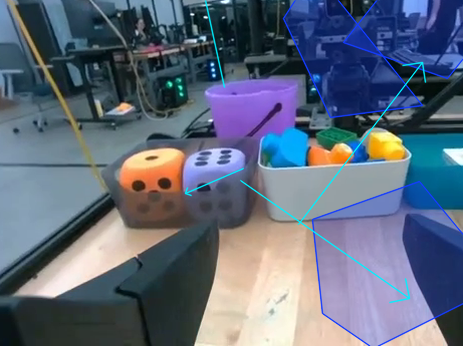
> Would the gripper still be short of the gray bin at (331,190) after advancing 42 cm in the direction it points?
nope
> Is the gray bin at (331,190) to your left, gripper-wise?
nope
